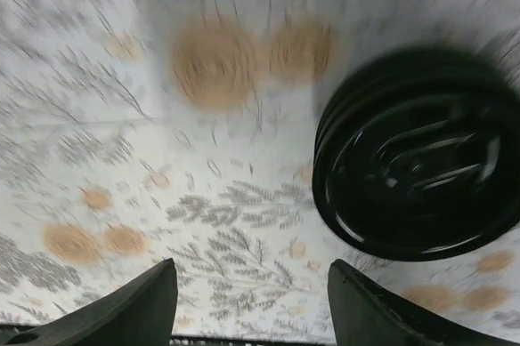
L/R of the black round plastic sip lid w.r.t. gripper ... right
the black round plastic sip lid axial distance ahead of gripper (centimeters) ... 4.4
